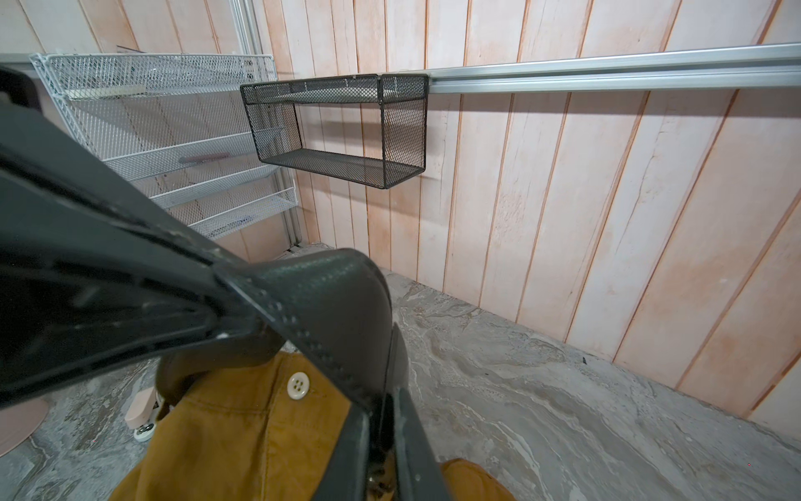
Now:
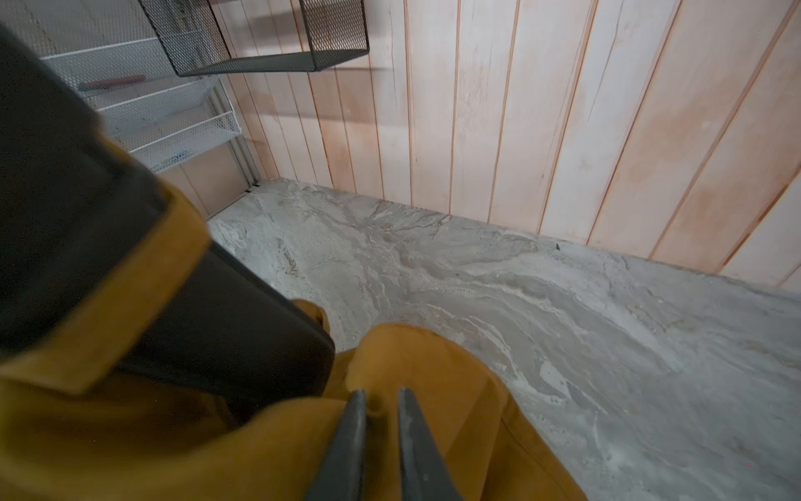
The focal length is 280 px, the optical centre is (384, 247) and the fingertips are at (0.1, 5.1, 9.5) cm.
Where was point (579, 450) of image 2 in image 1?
out of view
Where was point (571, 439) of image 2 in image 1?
out of view
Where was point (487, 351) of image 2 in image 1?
[516, 464]
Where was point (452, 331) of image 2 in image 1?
[481, 435]
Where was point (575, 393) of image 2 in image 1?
out of view
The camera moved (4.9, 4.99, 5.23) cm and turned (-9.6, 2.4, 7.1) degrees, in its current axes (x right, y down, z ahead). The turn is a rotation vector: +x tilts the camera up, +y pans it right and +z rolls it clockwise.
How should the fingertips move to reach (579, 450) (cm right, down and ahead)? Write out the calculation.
In image 1: out of view, so can't triangulate
Depth by eye ≈ 24.0 cm
Right of the camera ≈ 16.8 cm
Down from the camera ≈ 16.3 cm
Offset = (right, down, depth) - fingertips = (16.8, 16.3, 24.0) - (0.1, 5.1, 9.5) = (16.7, 11.2, 14.5) cm
Between the fingers? no
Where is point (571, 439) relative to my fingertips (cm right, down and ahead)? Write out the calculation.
In image 1: out of view, so can't triangulate
Depth by eye ≈ 24.7 cm
Right of the camera ≈ 16.6 cm
Down from the camera ≈ 15.8 cm
Offset = (right, down, depth) - fingertips = (16.6, 15.8, 24.7) - (0.1, 5.1, 9.5) = (16.5, 10.7, 15.2) cm
Between the fingers? no
